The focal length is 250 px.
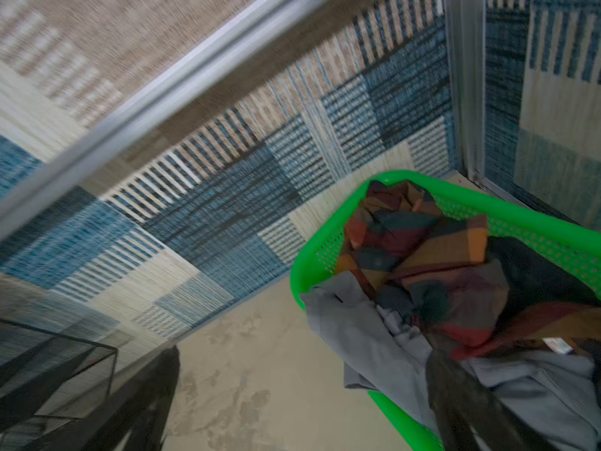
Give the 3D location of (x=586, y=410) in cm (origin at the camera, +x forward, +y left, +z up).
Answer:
(20.5, -23.2, -14.1)

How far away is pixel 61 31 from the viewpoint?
263 mm

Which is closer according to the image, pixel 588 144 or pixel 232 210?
pixel 588 144

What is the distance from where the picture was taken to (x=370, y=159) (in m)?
0.461

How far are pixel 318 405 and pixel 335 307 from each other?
16.3 cm

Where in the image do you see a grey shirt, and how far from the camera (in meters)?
[367, 343], 0.273 meters

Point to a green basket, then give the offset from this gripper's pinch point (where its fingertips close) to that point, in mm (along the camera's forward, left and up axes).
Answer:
[309,254], offset (318, -15, 6)

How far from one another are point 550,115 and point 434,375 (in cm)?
38.9

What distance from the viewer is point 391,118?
1.382 ft

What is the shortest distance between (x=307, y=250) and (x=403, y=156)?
0.811 feet

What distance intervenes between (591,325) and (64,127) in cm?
58.3

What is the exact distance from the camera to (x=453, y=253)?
0.953ft

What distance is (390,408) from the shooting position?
254 millimetres

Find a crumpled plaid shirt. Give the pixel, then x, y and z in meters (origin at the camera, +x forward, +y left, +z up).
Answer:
[426,266], at (0.304, -0.152, -0.046)

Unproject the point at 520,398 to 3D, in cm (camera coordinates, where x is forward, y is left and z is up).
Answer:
(22.7, -19.7, -14.5)

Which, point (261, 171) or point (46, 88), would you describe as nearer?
point (46, 88)

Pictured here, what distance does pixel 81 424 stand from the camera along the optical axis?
6.3 centimetres

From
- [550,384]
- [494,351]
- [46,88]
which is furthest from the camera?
[46,88]

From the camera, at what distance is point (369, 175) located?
48.2 cm

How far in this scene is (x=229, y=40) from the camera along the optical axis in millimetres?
239
